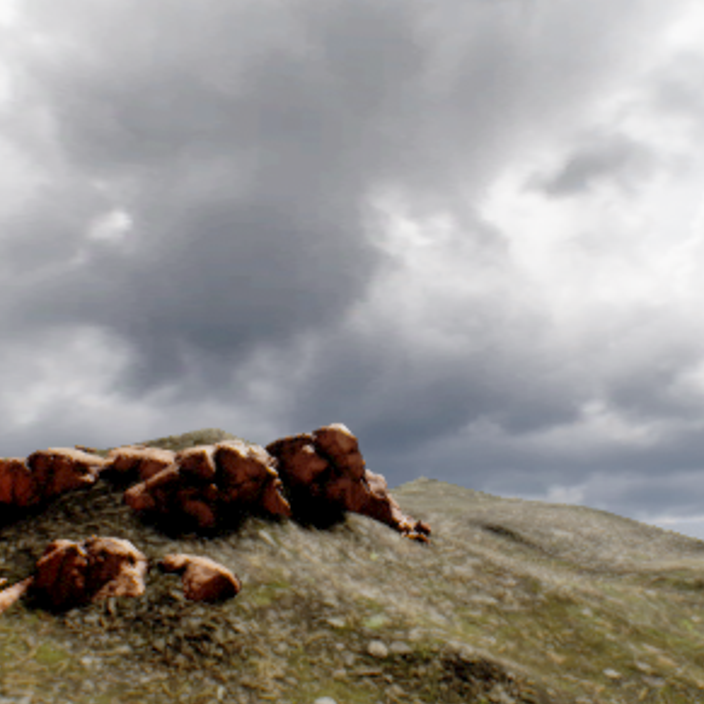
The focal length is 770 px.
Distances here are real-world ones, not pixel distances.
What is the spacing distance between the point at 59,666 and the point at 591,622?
3379 centimetres

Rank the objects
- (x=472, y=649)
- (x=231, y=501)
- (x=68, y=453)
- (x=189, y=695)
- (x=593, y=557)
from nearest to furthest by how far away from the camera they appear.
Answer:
(x=189, y=695)
(x=472, y=649)
(x=231, y=501)
(x=68, y=453)
(x=593, y=557)

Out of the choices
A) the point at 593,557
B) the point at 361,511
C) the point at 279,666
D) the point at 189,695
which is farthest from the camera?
the point at 593,557

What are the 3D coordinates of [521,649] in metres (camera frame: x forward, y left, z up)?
(49.98, -10.90, -18.21)

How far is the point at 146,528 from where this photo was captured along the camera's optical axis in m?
56.0

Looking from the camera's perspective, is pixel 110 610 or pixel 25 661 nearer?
pixel 25 661

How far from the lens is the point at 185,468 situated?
59.7 meters

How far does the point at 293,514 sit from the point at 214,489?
21.6 feet

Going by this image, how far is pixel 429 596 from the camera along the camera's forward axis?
55963mm

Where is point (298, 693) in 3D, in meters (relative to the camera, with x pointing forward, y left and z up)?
(42.03, 2.30, -16.90)

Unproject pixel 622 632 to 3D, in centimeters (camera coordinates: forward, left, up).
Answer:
(5426, -1893, -1897)

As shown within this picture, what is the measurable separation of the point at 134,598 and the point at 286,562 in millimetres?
10307

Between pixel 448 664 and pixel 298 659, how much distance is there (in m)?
8.37

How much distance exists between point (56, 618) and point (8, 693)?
24.6 feet

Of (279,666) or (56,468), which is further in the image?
(56,468)

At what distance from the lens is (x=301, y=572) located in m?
53.8

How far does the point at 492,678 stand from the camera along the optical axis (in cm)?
4466

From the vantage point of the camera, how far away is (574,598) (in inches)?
2307

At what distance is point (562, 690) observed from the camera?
44974 mm

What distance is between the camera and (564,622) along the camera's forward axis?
179ft

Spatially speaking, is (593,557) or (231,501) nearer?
(231,501)

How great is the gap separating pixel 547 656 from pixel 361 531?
61.6 ft

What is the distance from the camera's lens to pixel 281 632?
46.7 m
